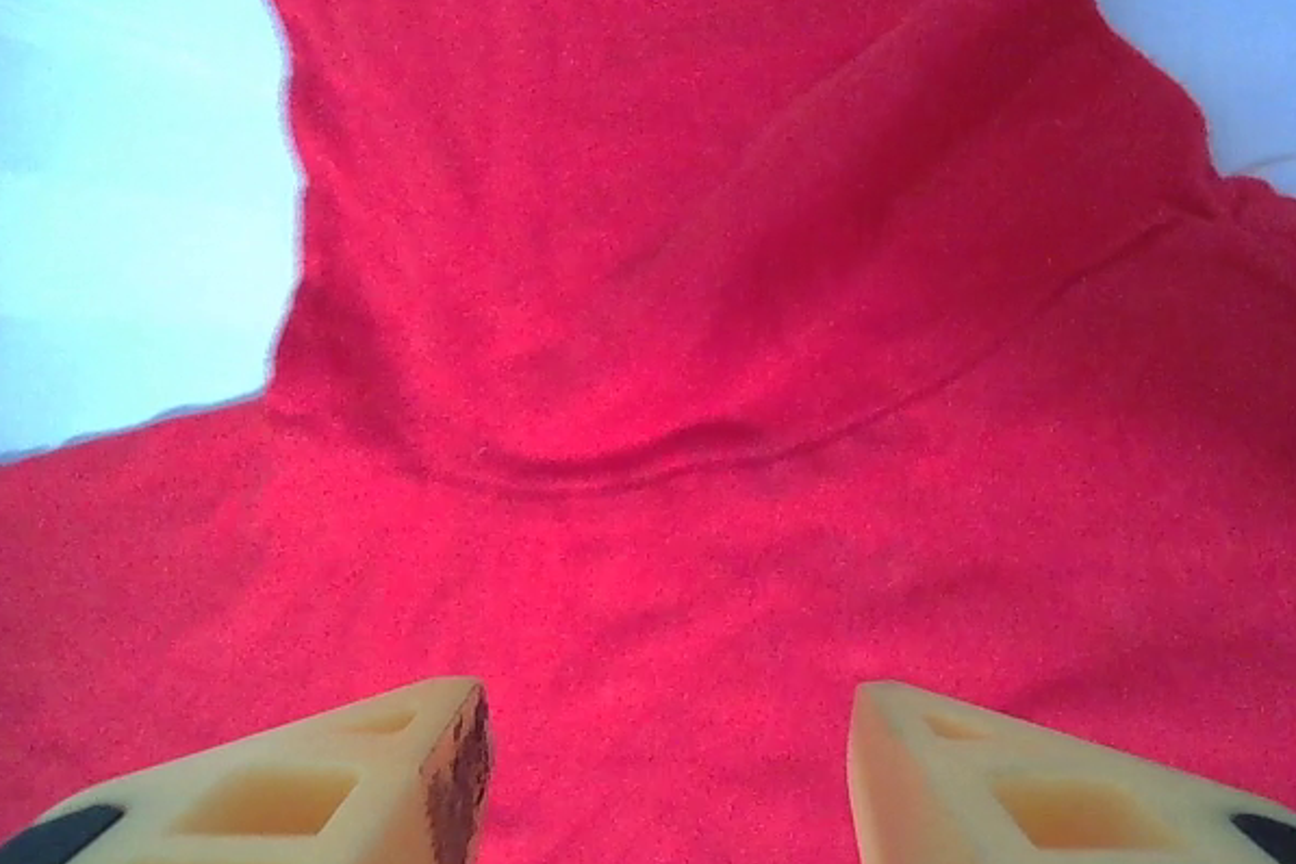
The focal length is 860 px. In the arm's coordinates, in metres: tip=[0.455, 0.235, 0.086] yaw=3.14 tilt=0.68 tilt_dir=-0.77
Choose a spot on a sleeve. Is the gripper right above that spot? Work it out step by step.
Sleeve: at (684, 179)
Spot straight below the gripper: (854, 600)
Gap right in the picture ≈ -0.033 m
Gap up in the picture ≈ 0.078 m
Picture right, in the arm's axes = (cos(yaw), sin(yaw)) = (cos(3.14), sin(3.14)) = (-1.000, 0.002)
Picture up, in the arm's axes = (-sin(yaw), cos(yaw)) = (-0.002, -1.000)
Move = gap right × picture right + gap up × picture up = -0.033 × (-1.000, 0.002) + 0.078 × (-0.002, -1.000) = (0.033, -0.078) m
Goal = tip + move = (0.455, 0.235) + (0.033, -0.078) = (0.488, 0.157) m
Distance to move = √(0.033² + (-0.078)²) = 0.085 m
Lined up (within 0.02 m)? 0.085 ≥ 0.02, so no
